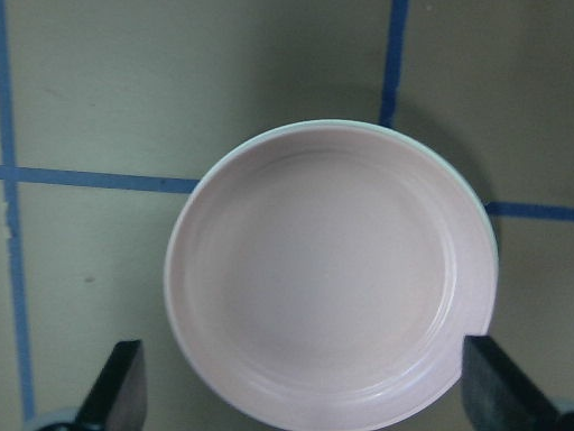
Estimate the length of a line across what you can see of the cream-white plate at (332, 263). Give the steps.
True size ≈ 20.2 cm
Edge pixels: (165, 275), (496, 275)
Apparent size = 496 - 165 = 331 px
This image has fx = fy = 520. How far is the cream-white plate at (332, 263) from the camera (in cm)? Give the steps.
Distance = focal length * true size / apparent size = 520 * 20.2 / 331 = 31.7 cm
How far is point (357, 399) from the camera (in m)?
0.35
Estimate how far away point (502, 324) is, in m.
0.35
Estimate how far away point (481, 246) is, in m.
0.31
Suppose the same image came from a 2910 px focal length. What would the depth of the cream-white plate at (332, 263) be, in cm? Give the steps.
Distance = focal length * true size / apparent size = 2910 * 20.2 / 331 = 177.6 cm
